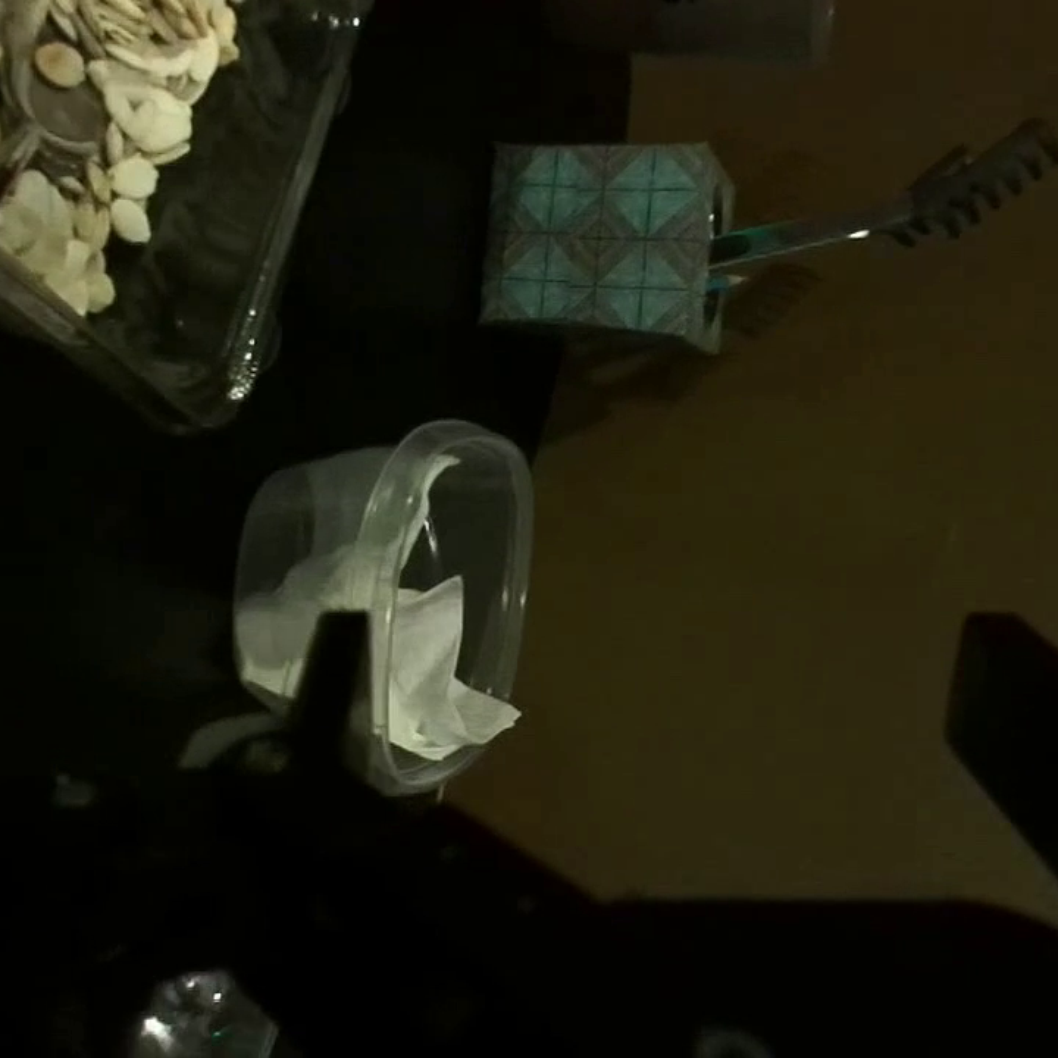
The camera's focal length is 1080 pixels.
To fit around the patterned box, the fingers should spread 12.8 centimeters.
The distance between the lens and the patterned box is 62.4 centimeters.
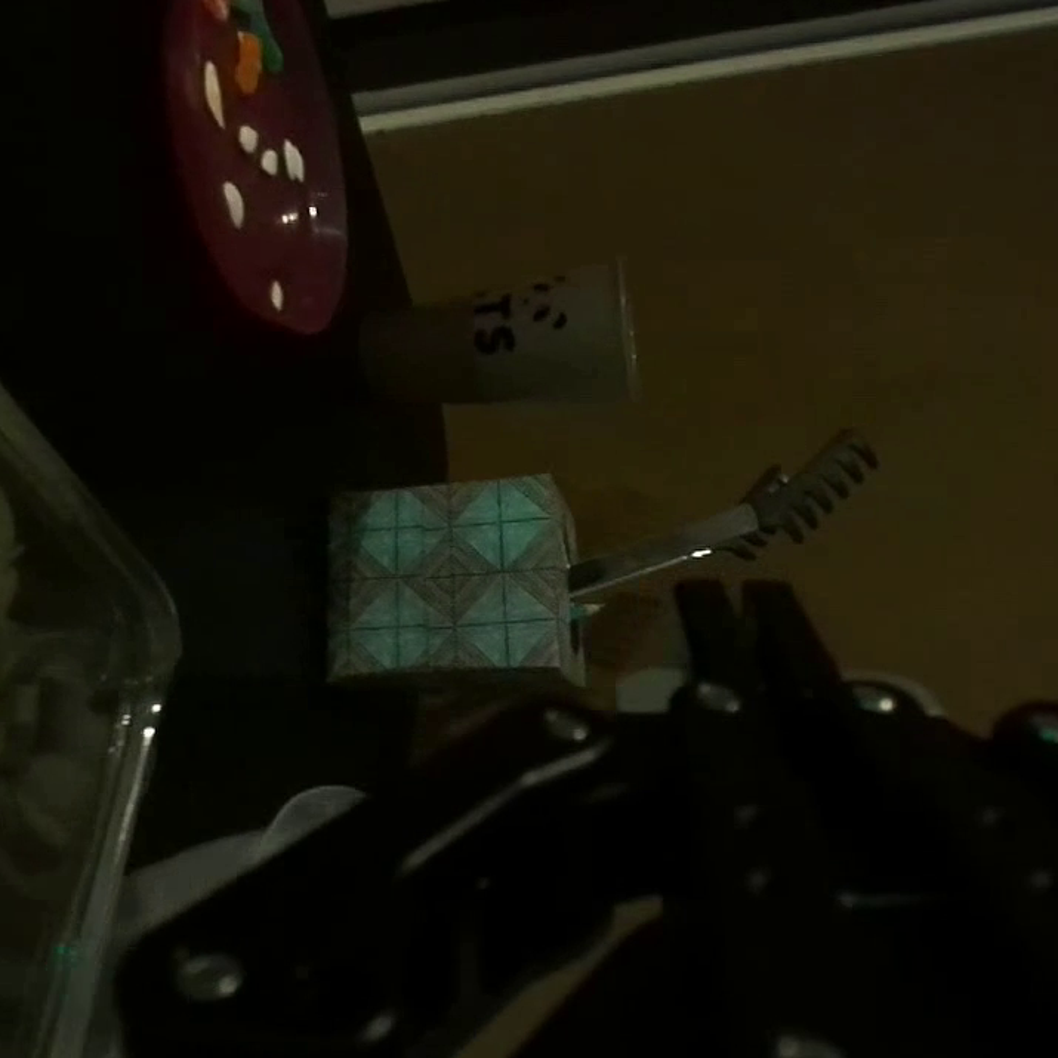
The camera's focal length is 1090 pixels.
The distance between the lens and the patterned box is 59.2 centimeters.
